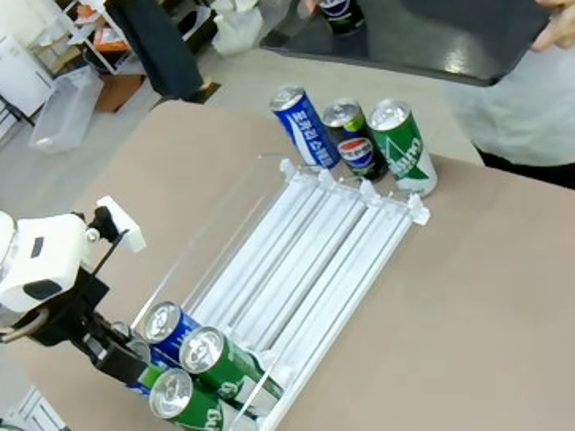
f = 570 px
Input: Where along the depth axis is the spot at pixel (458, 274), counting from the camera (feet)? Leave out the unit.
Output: 2.1
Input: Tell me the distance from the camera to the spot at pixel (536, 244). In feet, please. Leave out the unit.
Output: 2.0
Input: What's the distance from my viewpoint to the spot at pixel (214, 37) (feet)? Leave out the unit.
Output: 10.6
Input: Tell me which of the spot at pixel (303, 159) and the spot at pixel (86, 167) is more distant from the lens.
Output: spot at pixel (86, 167)
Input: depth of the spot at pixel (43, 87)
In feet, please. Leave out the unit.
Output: 13.0
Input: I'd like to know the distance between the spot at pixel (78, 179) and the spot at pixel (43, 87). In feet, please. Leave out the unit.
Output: 4.4
